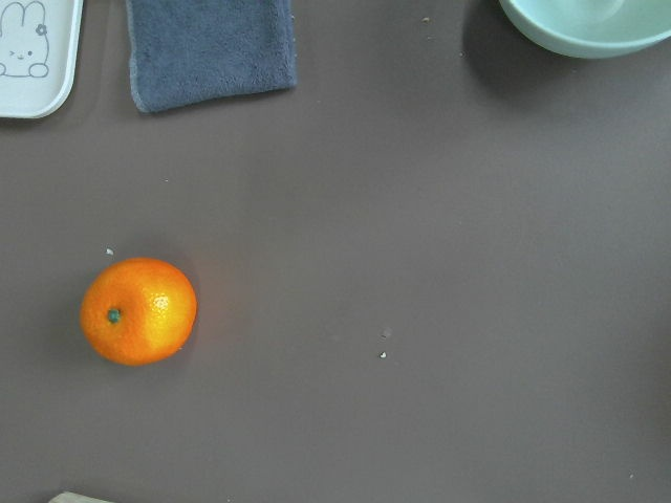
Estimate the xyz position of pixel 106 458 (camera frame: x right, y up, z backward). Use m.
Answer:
(-0.173, -0.157, -0.363)

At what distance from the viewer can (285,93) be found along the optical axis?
354mm

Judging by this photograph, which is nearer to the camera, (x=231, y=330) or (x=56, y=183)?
(x=231, y=330)

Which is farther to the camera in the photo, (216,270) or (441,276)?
(216,270)

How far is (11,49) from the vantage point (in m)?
0.396

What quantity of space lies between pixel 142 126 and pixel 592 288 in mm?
342

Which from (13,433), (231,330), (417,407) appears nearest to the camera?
(417,407)

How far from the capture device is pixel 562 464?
30.8 centimetres

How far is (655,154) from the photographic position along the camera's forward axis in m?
0.307

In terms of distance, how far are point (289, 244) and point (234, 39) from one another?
155 millimetres

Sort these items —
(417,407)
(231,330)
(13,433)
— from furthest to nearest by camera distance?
(13,433) > (231,330) > (417,407)

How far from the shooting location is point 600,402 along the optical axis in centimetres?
30.6

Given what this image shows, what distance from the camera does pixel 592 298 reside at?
310mm

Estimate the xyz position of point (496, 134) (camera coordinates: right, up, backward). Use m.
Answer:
(0.107, 0.077, -0.325)

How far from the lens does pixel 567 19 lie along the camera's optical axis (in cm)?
31.6

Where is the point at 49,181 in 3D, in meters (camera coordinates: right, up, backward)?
(-0.229, 0.054, -0.386)

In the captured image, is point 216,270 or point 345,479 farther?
point 216,270

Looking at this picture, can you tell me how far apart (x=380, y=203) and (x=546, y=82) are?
0.136 metres

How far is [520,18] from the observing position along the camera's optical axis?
278 mm

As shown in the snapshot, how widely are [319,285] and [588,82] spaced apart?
0.735 feet

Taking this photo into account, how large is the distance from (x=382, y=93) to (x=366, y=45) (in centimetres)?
3.7

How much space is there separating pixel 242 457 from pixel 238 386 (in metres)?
0.050

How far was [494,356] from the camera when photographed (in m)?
0.318
